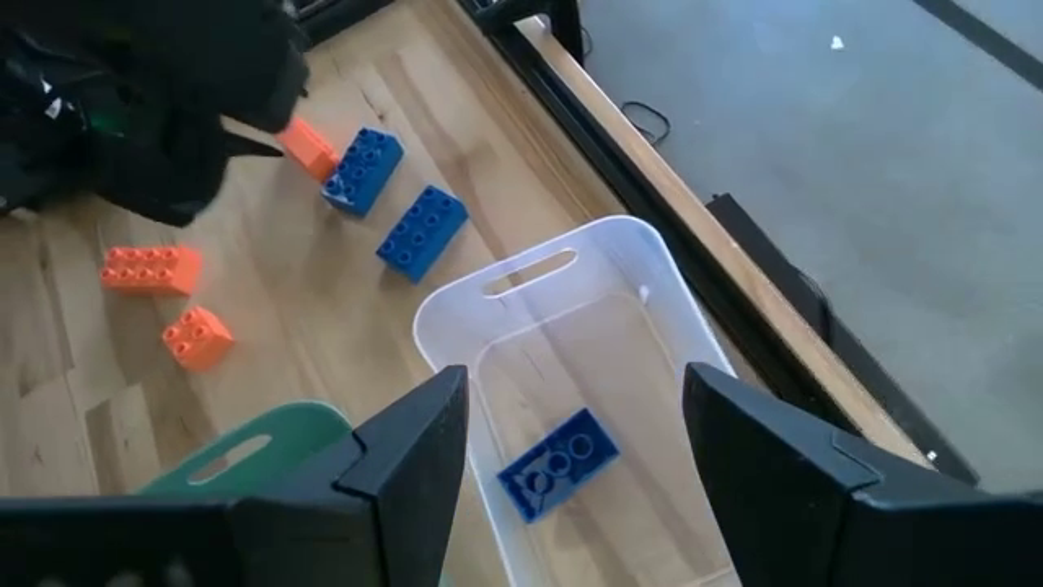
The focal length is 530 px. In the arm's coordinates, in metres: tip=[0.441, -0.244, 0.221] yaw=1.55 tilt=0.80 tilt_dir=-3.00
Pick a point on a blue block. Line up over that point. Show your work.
Blue block: at (541, 480)
Spot straight below the gripper: (611, 485)
Gap right in the picture ~ -0.038 m
Gap up in the picture ~ 0.001 m
Picture right, in the arm's axes = (cos(yaw), sin(yaw)) = (cos(1.55), sin(1.55)) = (0.021, 1.000)
Picture up, in the arm's axes = (-sin(yaw), cos(yaw)) = (-1.000, 0.021)
Move = gap right * picture right + gap up * picture up = -0.038 * (0.021, 1.000) + 0.001 * (-1.000, 0.021) = (-0.002, -0.038) m
Target = tip + move = (0.441, -0.244) + (-0.002, -0.038) = (0.439, -0.282) m
Length of the move = sqrt((-0.002)**2 + (-0.038)**2) = 0.038 m
Already lined up (within 0.02 m)? 0.038 >= 0.02, so no
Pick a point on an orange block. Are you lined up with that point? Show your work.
Orange block: at (198, 336)
Spot straight below the gripper: (611, 485)
Gap right in the picture ~ -0.275 m
Gap up in the picture ~ 0.095 m
Picture right, in the arm's axes = (cos(yaw), sin(yaw)) = (cos(1.55), sin(1.55)) = (0.021, 1.000)
Picture up, in the arm's axes = (-sin(yaw), cos(yaw)) = (-1.000, 0.021)
Move = gap right * picture right + gap up * picture up = -0.275 * (0.021, 1.000) + 0.095 * (-1.000, 0.021) = (-0.101, -0.273) m
Target = tip + move = (0.441, -0.244) + (-0.101, -0.273) = (0.340, -0.517) m
Length of the move = sqrt((-0.101)**2 + (-0.273)**2) = 0.291 m
Lined up (within 0.02 m)? 0.291 >= 0.02, so no
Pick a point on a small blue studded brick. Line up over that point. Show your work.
Small blue studded brick: at (370, 157)
Spot straight below the gripper: (611, 485)
Gap right in the picture ~ -0.167 m
Gap up in the picture ~ 0.234 m
Picture right, in the arm's axes = (cos(yaw), sin(yaw)) = (cos(1.55), sin(1.55)) = (0.021, 1.000)
Picture up, in the arm's axes = (-sin(yaw), cos(yaw)) = (-1.000, 0.021)
Move = gap right * picture right + gap up * picture up = -0.167 * (0.021, 1.000) + 0.234 * (-1.000, 0.021) = (-0.238, -0.162) m
Target = tip + move = (0.441, -0.244) + (-0.238, -0.162) = (0.203, -0.406) m
Length of the move = sqrt((-0.238)**2 + (-0.162)**2) = 0.288 m
Already lined up (within 0.02 m)? 0.288 >= 0.02, so no
